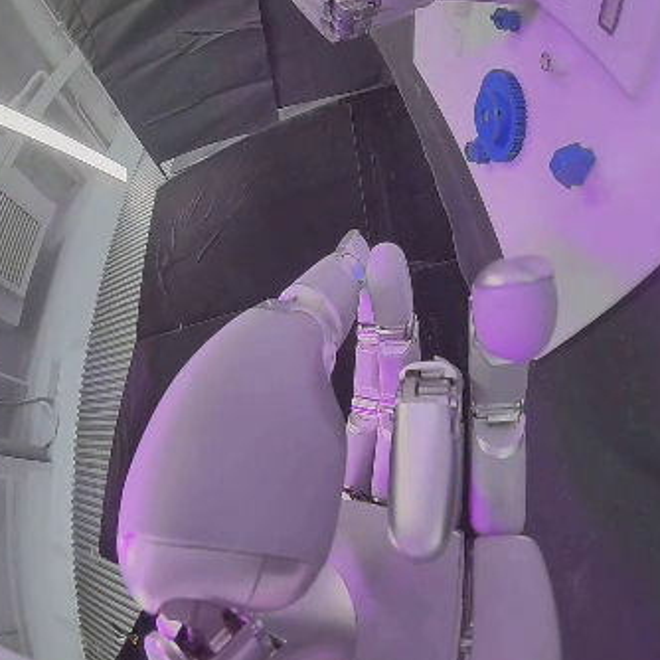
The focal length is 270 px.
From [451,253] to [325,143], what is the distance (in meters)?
0.69

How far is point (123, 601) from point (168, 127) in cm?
172.4

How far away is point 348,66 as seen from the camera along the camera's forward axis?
106.4cm

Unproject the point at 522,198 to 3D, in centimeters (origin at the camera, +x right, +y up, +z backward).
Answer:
(15.4, 8.5, -17.4)

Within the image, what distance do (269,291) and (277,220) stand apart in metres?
0.27

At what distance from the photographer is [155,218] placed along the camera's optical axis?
130.8cm

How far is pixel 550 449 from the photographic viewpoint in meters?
0.18

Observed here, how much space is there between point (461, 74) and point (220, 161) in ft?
4.51

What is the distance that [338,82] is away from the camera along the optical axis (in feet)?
3.70

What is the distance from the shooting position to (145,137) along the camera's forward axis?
1.04 meters

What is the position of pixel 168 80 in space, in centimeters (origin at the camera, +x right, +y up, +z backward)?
(-68.4, 87.5, -85.0)

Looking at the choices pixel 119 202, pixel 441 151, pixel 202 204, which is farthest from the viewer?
pixel 119 202

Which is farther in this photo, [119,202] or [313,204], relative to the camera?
[119,202]

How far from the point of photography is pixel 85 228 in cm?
149.7

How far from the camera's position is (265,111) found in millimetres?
1145

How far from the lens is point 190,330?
100.6cm

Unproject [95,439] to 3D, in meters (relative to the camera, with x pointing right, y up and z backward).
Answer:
(-1.277, -0.470, -1.077)

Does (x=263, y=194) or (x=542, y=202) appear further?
(x=263, y=194)

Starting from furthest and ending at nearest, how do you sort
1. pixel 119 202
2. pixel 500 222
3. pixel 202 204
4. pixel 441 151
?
pixel 119 202 > pixel 202 204 > pixel 441 151 > pixel 500 222

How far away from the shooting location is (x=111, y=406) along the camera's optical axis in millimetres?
1094

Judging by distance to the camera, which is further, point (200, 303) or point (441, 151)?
point (200, 303)

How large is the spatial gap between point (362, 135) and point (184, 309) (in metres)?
0.98

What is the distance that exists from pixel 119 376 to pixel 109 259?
2.514ft
